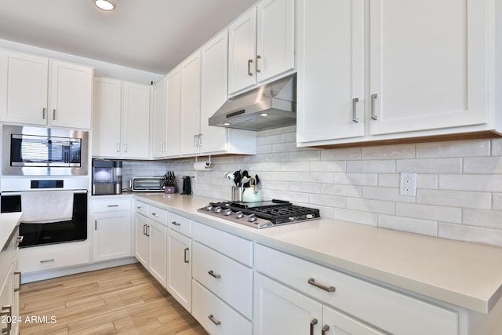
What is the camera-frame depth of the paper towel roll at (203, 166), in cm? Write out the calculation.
Edges: (193, 166), (211, 165)
Actual size parallel to the image plane ≈ 18.7 cm
Size in the image = √((211 − 193)² + (166 − 165)²) = 18 px
Focal length ≈ 270 px
Distance = focal length × actual size ÷ size in the image = 270 × 18.7 ÷ 18 = 280.5 cm
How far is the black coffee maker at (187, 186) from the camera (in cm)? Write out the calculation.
Edges: (187, 175), (186, 194)
Actual size parallel to the image plane ≈ 24.3 cm
Size in the image = √((187 − 186)² + (194 − 175)²) = 19 px
Distance = focal length × actual size ÷ size in the image = 270 × 24.3 ÷ 19 = 345.3 cm
